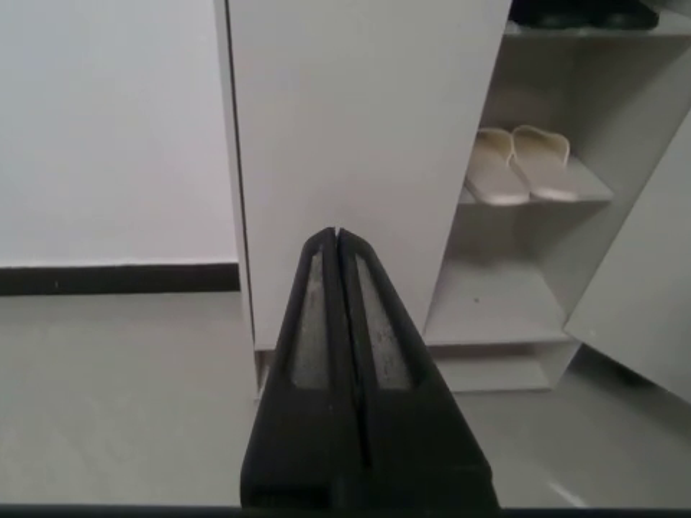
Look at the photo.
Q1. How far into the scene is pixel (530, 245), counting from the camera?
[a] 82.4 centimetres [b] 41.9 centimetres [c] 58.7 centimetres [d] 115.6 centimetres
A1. a

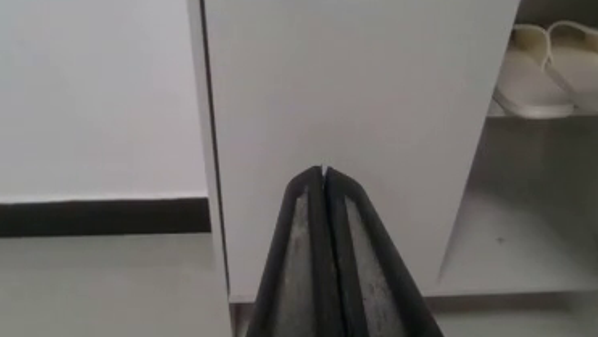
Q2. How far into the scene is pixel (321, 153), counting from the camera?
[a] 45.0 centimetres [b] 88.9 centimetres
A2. a

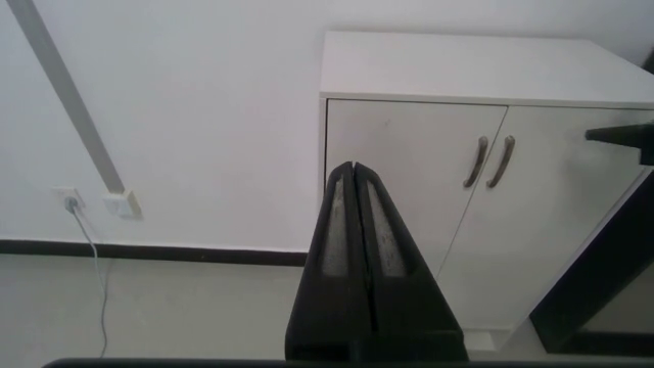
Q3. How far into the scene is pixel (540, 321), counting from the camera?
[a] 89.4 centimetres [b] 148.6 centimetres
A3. a

